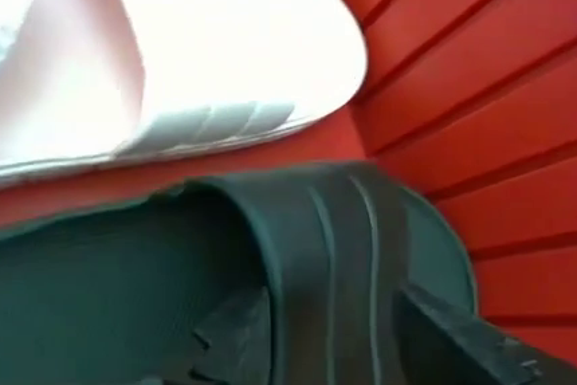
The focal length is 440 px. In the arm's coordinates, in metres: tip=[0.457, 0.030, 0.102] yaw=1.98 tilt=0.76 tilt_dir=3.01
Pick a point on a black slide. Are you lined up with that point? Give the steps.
Black slide: pixel (161, 322)
Where the gripper would land, going straight down: (295, 301)
Offset right in the picture ≈ -0.030 m
Offset up in the picture ≈ -0.004 m
Picture right, in the arm's axes = (cos(yaw), sin(yaw)) = (cos(1.98), sin(1.98)) = (-0.398, 0.917)
Picture up, in the arm's axes = (-sin(yaw), cos(yaw)) = (-0.917, -0.398)
Move = offset right × picture right + offset up × picture up = -0.030 × (-0.398, 0.917) + (-0.004) × (-0.917, -0.398) = (0.016, -0.026) m
Goal = tip + move = (0.457, 0.030) + (0.016, -0.026) = (0.473, 0.004) m
Length of the move = √(0.016² + (-0.026)²) = 0.031 m
Lined up (within 0.02 m)? 0.031 ≥ 0.02, so no
